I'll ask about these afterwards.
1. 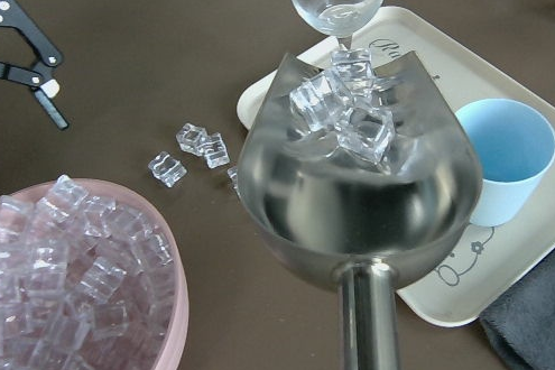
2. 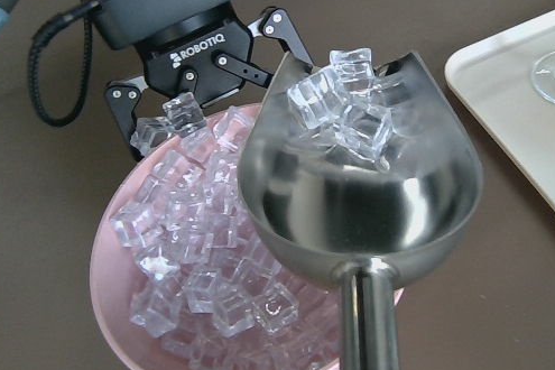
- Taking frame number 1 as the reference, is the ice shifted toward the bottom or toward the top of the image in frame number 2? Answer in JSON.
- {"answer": "toward the top"}
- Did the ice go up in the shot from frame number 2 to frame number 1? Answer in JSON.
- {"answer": "no"}
